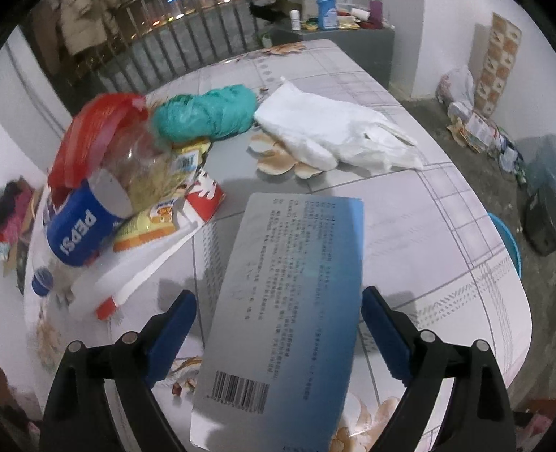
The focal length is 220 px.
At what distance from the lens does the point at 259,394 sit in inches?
3.03

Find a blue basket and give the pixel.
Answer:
[507, 243]

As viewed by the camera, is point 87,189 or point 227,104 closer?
point 87,189

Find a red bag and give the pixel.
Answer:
[95, 135]

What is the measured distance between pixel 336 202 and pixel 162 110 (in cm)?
16.7

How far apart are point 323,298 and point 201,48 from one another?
2.43 metres

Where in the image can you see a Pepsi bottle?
(81, 229)

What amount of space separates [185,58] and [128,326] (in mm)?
2412

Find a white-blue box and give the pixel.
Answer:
(290,297)

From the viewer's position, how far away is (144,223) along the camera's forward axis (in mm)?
159

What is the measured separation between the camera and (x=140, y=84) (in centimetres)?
164.3

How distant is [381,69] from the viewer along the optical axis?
873mm

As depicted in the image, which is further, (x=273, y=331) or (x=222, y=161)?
(x=222, y=161)

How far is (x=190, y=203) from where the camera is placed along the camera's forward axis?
176 millimetres

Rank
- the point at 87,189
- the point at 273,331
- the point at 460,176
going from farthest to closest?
the point at 460,176 > the point at 87,189 > the point at 273,331

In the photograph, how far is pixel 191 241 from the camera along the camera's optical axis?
16.2 centimetres

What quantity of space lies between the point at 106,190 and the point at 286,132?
0.492 ft

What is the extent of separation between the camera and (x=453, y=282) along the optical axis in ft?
0.38

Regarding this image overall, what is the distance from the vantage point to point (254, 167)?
188mm

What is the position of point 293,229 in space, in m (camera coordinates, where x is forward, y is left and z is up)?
(0.117, -0.008, -0.002)

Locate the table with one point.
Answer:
[442, 218]

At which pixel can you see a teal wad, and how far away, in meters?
(207, 113), 0.176 meters

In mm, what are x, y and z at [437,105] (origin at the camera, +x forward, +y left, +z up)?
(936, -956, 735)
